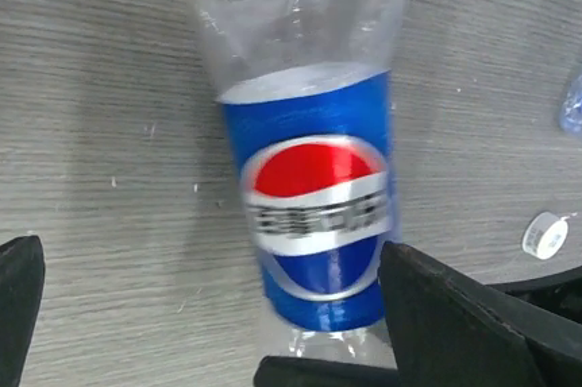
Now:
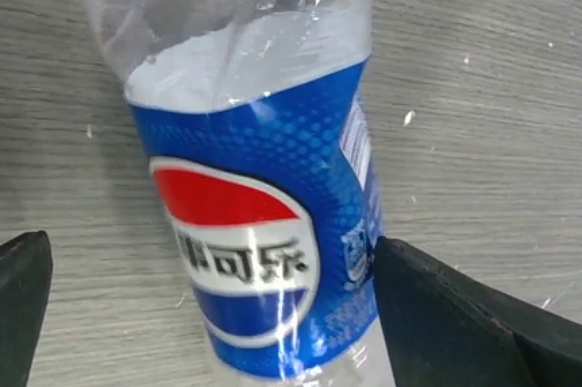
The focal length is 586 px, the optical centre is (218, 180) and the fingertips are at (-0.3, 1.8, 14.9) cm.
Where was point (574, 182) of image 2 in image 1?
[490, 194]
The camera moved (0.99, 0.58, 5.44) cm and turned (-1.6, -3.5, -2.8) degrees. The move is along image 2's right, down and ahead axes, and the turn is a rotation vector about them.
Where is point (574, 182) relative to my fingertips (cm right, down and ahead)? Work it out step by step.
Same point in image 1: (490, 194)
Lens distortion: small
Corrected for the turn = (490, 194) rotated by (1.6, 3.5, 2.8) degrees = (534, 192)
Shift in x = 534 - 574 = -40 px
Pixels from centre = 534 - 218 = 316 px
Depth = (focal length · move right - pixels from centre · move ahead) / shift = (586 · 0.99 - 316 · 5.44) / (-40) = (580.14 - 1719.04) / (-40) = -1138.9 / (-40) = 28.5 cm
Right of the camera ≈ 17.5 cm
Down from the camera ≈ 0.1 cm
From the fingertips = (right, down, depth) - fingertips = (17.5, 0.1, 28.5) - (-0.3, 1.8, 14.9) = (17.8, -1.7, 13.6) cm
Is that point where the fingertips would close? no
